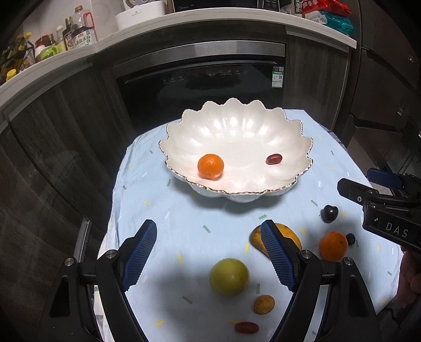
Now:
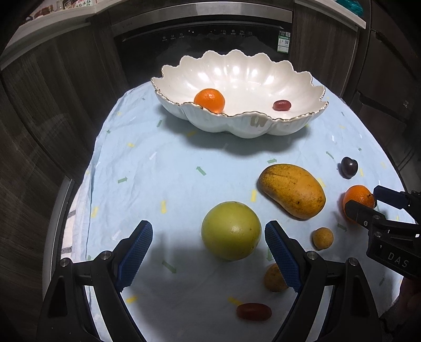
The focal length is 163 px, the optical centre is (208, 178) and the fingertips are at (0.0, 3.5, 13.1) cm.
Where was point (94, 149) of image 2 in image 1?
[113, 203]
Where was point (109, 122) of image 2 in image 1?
[123, 177]
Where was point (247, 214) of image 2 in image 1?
[240, 267]
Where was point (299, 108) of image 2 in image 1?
[289, 160]
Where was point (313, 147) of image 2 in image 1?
[299, 197]
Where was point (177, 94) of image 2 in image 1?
[183, 152]
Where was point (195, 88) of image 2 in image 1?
[198, 143]
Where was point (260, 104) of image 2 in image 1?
[255, 159]
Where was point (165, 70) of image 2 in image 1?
[170, 129]
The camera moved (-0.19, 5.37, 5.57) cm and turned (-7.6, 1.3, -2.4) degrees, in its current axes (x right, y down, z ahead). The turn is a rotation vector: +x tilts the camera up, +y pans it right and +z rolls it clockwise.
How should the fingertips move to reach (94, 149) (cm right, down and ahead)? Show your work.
Same point in image 1: (113, 203)
Lens distortion: too large to triangulate
Estimated depth ≈ 21.9 cm
Right of the camera ≈ -18.8 cm
Down from the camera ≈ -4.9 cm
Offset = (right, down, depth) − fingertips = (-18.8, -4.9, 21.9) − (0.0, 3.5, 13.1) = (-18.8, -8.4, 8.8) cm
Would closing now pinch that exact spot? no
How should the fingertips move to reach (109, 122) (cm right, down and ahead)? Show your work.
Same point in image 1: (123, 177)
Lens distortion: too large to triangulate
Estimated depth ≈ 25.5 cm
Right of the camera ≈ -18.8 cm
Down from the camera ≈ -10.6 cm
Offset = (right, down, depth) − fingertips = (-18.8, -10.6, 25.5) − (0.0, 3.5, 13.1) = (-18.8, -14.1, 12.4) cm
Would closing now pinch that exact spot? no
